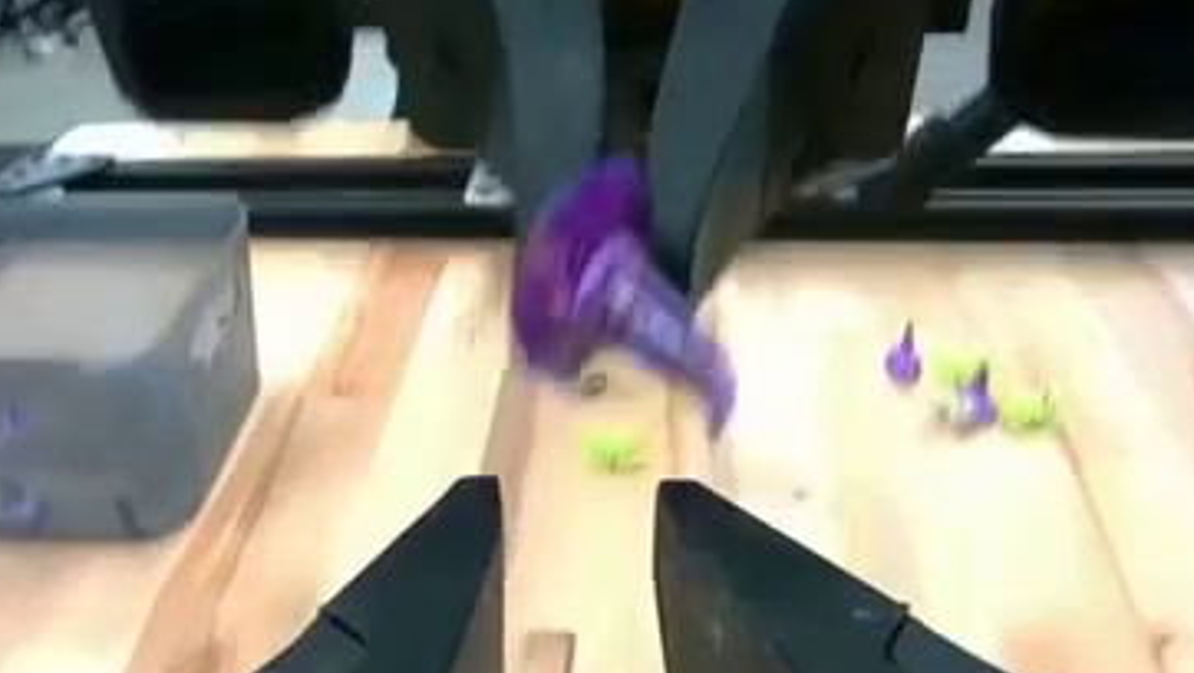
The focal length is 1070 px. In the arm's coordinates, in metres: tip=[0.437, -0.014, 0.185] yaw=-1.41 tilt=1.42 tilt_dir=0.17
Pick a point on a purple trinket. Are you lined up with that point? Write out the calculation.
Purple trinket: at (598, 308)
Going straight down, the gripper lands at: (583, 526)
Gap right in the image ≈ 0.002 m
Gap up in the image ≈ -0.002 m
Image right, in the arm's axes = (cos(yaw), sin(yaw)) = (cos(-1.41), sin(-1.41)) = (0.160, -0.987)
Image up, in the arm's axes = (-sin(yaw), cos(yaw)) = (0.987, 0.160)
Move = gap right * image right + gap up * image up = 0.002 * (0.160, -0.987) + (-0.002) * (0.987, 0.160) = (-0.002, -0.002) m
Target = tip + move = (0.437, -0.014) + (-0.002, -0.002) = (0.435, -0.016) m
Distance to move = sqrt((-0.002)^2 + (-0.002)^2) = 0.003 m
Lined up (within 0.02 m)? 0.003 < 0.02, so yes
